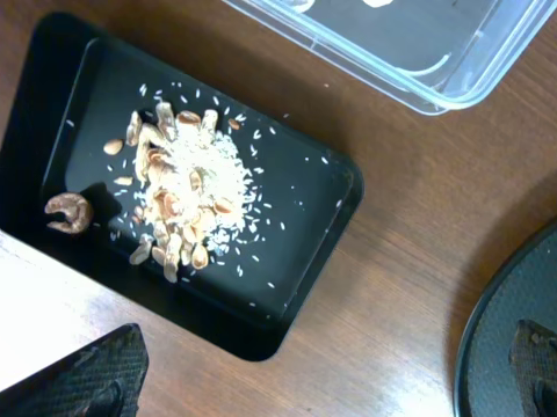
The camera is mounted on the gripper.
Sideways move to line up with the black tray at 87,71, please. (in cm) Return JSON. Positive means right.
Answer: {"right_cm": -20.2}
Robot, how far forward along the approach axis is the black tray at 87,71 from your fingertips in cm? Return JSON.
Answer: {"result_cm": 25.6}
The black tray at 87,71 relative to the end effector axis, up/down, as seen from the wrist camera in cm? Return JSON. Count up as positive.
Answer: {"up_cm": 4.0}
